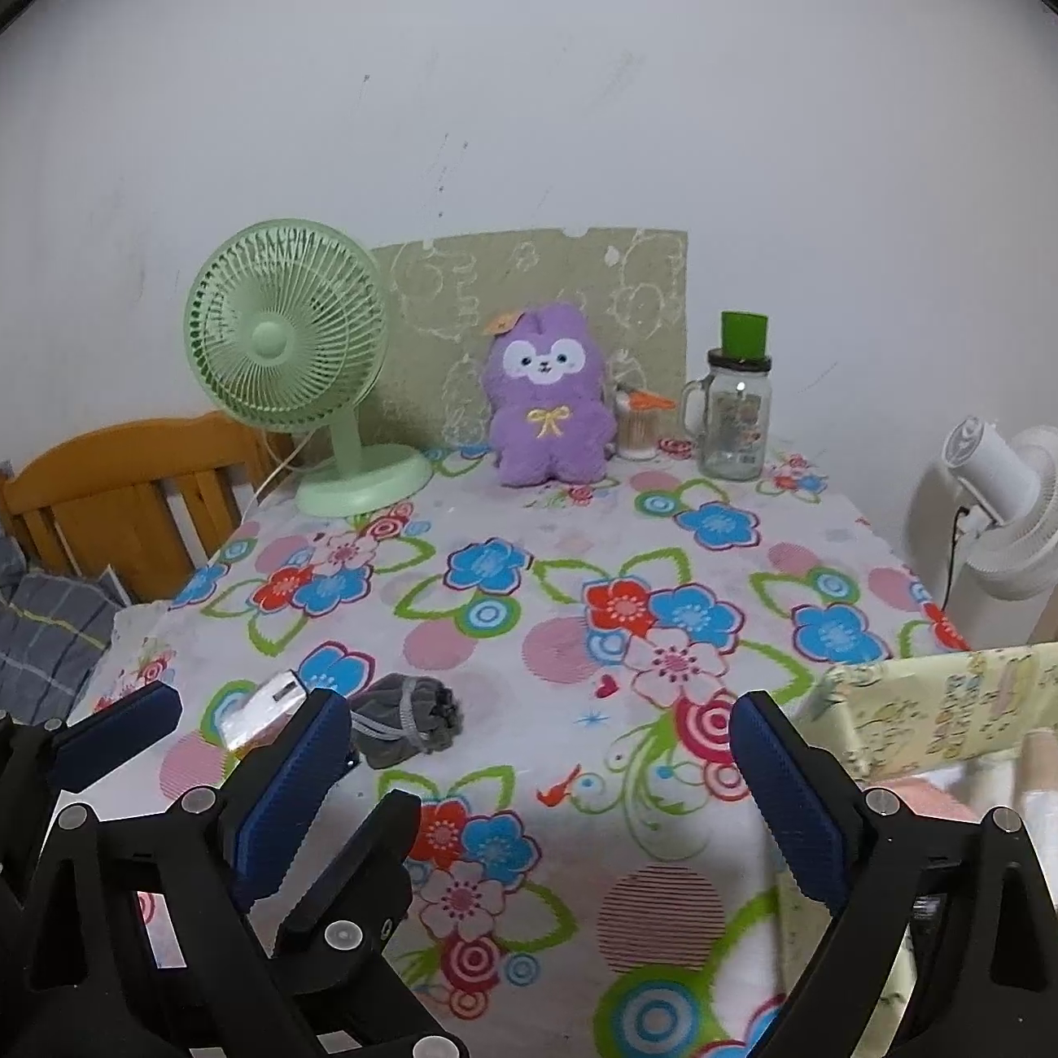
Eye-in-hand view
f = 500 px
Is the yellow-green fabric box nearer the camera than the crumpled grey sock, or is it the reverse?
The yellow-green fabric box

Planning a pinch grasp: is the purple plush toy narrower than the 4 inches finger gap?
No

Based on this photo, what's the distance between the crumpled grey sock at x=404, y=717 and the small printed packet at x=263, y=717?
~3.0 inches

